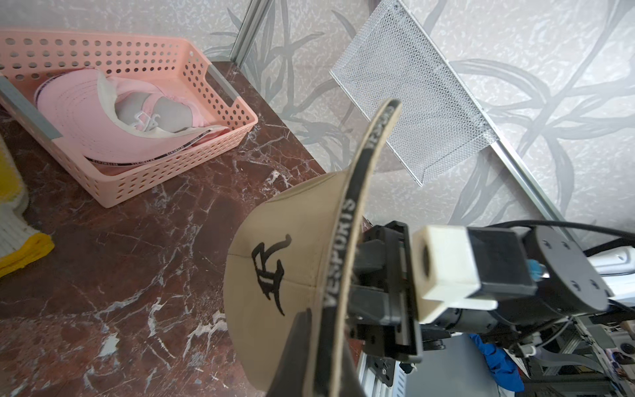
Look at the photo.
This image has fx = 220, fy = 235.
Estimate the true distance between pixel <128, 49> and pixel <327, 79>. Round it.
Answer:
Approx. 0.45 m
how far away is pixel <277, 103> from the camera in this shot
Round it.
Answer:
Approx. 0.73 m
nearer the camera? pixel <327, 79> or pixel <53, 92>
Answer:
Pixel <53, 92>
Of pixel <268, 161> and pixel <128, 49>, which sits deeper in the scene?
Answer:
Pixel <268, 161>
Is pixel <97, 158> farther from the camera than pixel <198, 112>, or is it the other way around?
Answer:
Pixel <198, 112>
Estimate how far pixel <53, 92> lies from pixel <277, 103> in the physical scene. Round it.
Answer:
Approx. 0.53 m
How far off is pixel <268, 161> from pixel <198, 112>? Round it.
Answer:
Approx. 0.18 m
